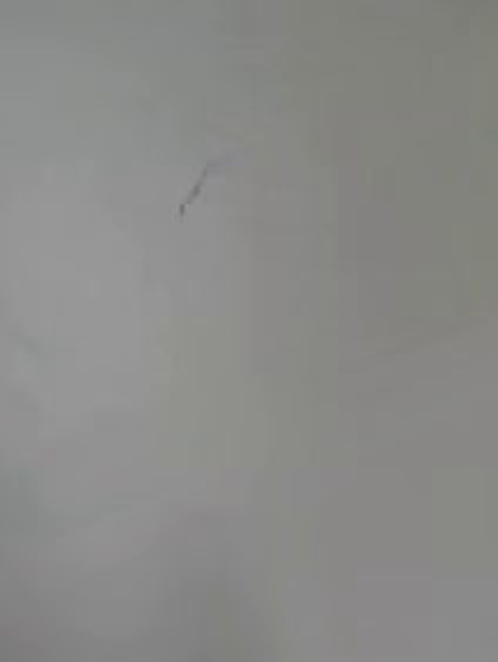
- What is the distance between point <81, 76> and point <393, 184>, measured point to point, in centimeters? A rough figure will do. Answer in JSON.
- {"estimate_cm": 13}
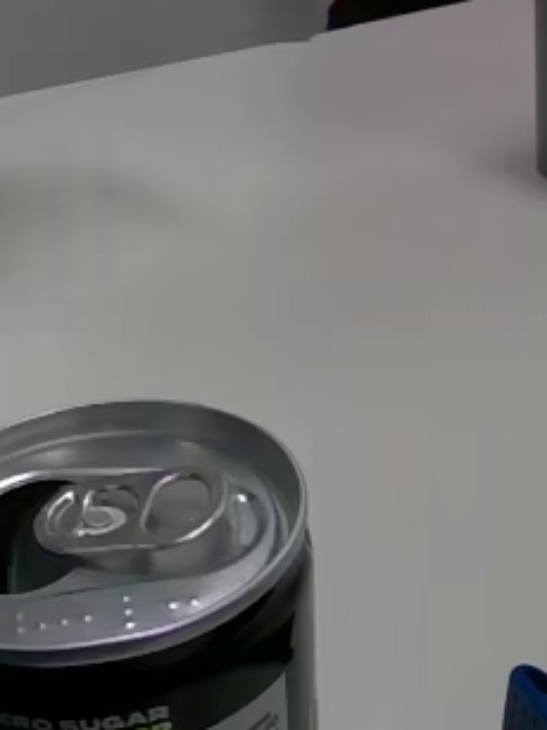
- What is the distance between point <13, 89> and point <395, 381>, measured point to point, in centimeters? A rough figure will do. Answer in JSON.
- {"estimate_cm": 157}
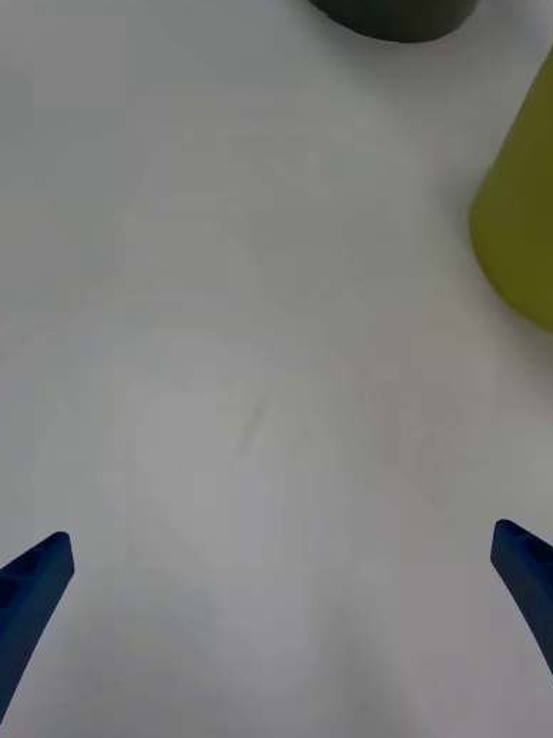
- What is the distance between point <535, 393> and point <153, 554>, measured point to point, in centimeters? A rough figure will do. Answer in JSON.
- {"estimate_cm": 24}
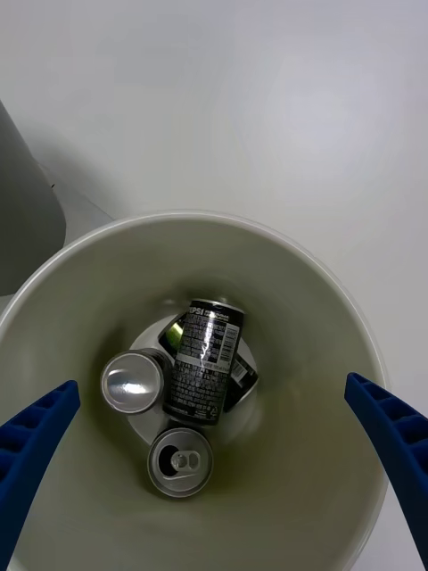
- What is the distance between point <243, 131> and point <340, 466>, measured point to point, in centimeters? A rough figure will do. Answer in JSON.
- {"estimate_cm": 41}
